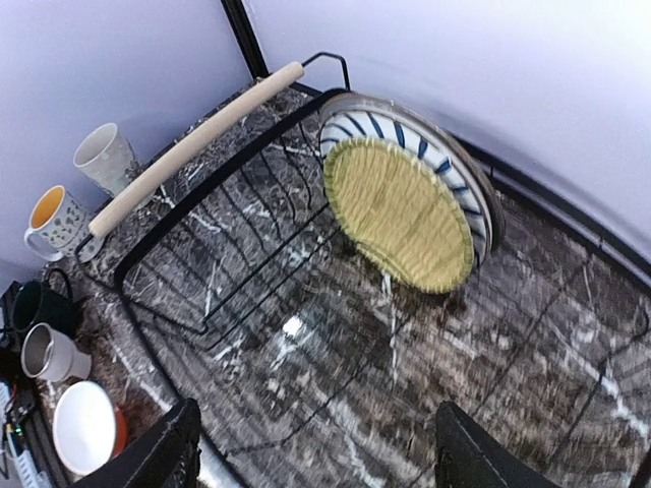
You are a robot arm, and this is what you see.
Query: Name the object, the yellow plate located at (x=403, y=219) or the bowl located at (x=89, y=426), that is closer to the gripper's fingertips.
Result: the yellow plate
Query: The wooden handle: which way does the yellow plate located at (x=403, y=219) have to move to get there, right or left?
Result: left
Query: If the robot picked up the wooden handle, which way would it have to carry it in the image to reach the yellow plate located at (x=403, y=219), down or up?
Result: down
